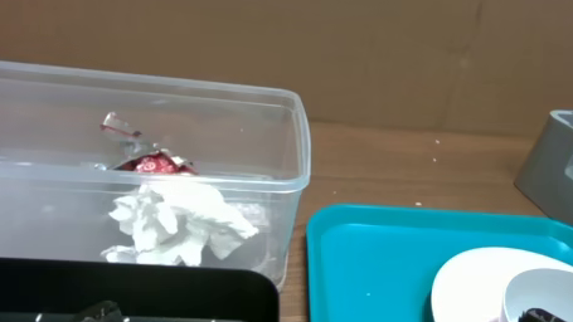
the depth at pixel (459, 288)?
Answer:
around 31 cm
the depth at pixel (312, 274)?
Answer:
around 32 cm
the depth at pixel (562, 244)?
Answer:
around 40 cm
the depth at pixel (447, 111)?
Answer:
around 63 cm
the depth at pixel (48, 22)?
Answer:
around 55 cm
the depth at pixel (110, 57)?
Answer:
around 57 cm
